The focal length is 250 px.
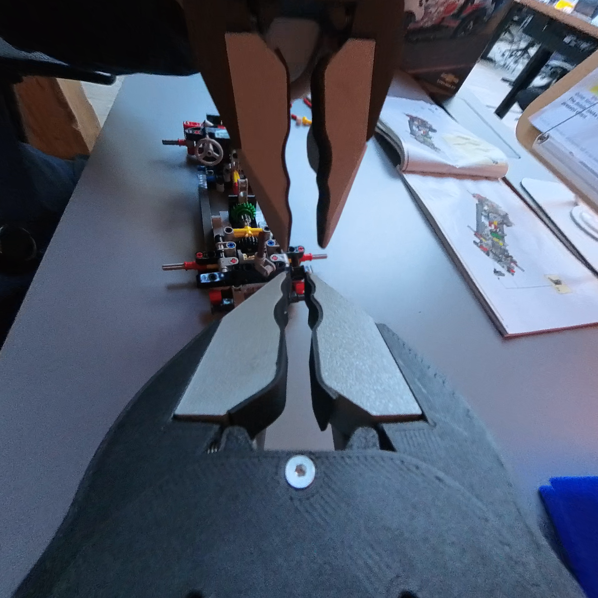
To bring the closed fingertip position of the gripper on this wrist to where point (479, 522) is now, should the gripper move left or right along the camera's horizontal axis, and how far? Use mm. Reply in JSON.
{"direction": "right", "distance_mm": 32}

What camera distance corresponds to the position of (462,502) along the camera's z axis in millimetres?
46

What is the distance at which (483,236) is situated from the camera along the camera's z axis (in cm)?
31.7

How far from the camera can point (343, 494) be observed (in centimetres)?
4.7

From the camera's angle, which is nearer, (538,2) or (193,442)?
(193,442)

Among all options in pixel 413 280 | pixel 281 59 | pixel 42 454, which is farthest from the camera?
pixel 413 280

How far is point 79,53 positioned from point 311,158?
0.236m

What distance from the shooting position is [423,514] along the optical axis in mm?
44

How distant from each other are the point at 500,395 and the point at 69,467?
0.298m

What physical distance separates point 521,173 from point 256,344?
24.19 inches

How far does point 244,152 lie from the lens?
0.404ft

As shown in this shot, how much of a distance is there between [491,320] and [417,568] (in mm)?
275

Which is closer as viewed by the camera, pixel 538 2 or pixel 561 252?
pixel 561 252

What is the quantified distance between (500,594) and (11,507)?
0.644 ft

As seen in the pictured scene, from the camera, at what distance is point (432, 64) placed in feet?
1.973

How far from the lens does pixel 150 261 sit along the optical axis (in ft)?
0.677

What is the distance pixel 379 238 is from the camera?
28.1cm

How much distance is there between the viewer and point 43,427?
13.8 centimetres

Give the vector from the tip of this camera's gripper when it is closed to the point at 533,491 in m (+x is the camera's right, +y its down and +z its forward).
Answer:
(0.163, 0.147, 0.021)

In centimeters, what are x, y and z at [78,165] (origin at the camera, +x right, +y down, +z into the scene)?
(-31.3, -18.9, 35.6)

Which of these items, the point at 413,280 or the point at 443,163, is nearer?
the point at 413,280

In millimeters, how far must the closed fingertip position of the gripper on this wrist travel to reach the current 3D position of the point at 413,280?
158

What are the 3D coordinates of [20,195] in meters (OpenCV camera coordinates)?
(-0.244, -0.091, 0.219)

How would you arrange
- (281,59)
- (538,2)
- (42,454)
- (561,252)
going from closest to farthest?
(281,59)
(42,454)
(561,252)
(538,2)

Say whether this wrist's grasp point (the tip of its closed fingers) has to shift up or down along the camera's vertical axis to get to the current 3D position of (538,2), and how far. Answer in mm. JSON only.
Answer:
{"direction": "up", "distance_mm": 1731}

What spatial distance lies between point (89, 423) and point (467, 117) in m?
0.801

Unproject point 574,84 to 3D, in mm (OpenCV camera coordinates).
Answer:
(373, -290, 340)
